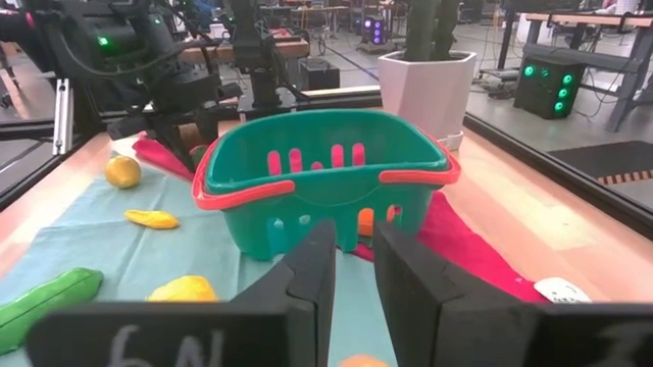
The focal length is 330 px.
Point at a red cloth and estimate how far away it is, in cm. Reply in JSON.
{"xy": [445, 234], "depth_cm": 34.0}
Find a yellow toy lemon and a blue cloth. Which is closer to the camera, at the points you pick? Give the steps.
Yellow toy lemon: pixel (120, 169), depth ≈ 44.7 cm
Blue cloth: pixel (144, 256), depth ≈ 33.4 cm
Comparison: 33.4 < 44.7
Closer to the camera: blue cloth
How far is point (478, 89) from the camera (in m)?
3.590
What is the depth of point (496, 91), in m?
3.335
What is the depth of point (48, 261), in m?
0.332
